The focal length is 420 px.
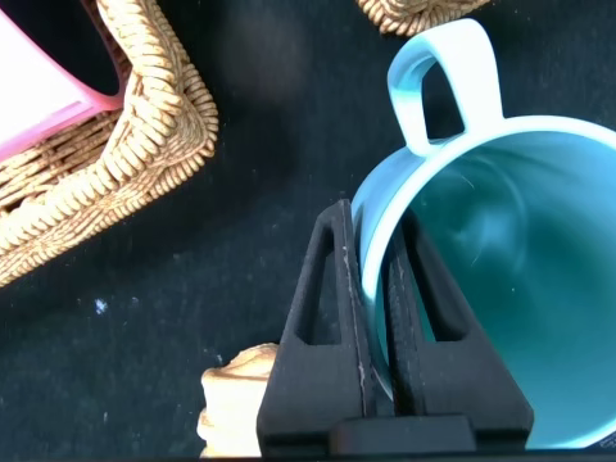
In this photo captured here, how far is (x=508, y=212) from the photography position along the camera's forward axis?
0.144 metres

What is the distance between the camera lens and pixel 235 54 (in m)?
0.172

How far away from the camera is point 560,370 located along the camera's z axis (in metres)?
0.108

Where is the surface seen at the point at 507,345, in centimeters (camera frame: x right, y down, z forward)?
(6.4, 3.7, 12.9)

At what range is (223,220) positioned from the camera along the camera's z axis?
0.180 meters

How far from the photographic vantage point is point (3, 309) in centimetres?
18.4

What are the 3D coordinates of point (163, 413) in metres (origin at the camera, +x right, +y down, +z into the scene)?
(-0.065, 0.082, 0.190)

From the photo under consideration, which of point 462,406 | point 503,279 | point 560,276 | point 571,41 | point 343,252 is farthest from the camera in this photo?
point 571,41

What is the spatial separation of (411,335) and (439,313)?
0.035 ft

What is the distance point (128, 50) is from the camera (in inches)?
4.26

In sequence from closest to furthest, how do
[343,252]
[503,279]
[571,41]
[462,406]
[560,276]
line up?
[462,406] → [343,252] → [560,276] → [503,279] → [571,41]

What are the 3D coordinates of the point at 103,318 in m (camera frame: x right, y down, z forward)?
(-0.089, 0.038, 0.184)

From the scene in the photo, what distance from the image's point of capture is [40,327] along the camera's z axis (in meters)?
0.185

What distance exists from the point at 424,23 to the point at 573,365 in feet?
0.447

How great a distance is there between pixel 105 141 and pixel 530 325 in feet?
0.567

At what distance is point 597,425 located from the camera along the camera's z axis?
0.088 m

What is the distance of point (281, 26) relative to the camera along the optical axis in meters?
0.171

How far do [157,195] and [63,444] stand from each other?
0.122 m

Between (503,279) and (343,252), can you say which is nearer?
(343,252)

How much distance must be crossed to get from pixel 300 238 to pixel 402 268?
0.313 feet

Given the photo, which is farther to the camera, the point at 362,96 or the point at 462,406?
the point at 362,96

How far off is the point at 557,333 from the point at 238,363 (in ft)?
0.384

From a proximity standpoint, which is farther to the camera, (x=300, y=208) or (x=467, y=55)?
(x=300, y=208)
